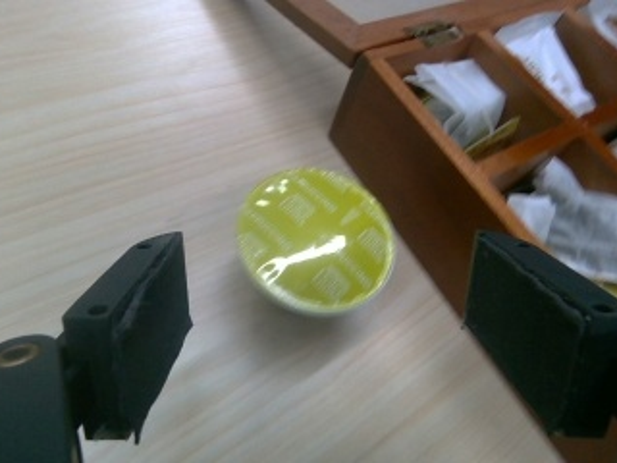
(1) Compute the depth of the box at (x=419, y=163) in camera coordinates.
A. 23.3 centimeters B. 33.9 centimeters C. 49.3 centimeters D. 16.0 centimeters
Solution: D
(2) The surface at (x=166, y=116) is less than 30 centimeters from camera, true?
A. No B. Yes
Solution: B
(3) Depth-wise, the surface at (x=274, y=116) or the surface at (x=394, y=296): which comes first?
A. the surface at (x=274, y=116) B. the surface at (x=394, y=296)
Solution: B
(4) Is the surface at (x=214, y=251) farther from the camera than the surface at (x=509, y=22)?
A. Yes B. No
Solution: B
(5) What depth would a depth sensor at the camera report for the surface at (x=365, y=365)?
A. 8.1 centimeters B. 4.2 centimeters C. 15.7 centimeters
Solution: C
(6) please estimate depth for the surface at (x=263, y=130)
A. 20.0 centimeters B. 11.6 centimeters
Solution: A
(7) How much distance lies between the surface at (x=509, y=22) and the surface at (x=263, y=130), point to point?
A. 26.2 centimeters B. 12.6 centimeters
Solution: B
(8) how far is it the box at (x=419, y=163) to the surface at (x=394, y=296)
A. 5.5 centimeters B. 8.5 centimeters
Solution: A
